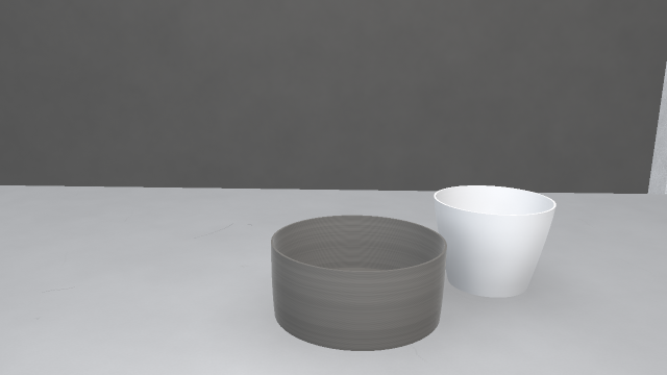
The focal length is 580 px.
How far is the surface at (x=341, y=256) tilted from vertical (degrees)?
2
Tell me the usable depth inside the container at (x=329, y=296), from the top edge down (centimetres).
3
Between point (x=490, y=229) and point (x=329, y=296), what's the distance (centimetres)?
9
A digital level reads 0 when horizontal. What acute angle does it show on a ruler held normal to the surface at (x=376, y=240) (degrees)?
1
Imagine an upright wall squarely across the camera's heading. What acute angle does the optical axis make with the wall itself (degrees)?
77
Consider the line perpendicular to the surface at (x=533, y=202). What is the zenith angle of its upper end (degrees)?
82
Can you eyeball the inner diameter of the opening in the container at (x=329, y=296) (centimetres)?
8
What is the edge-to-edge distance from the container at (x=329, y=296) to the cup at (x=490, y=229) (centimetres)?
1
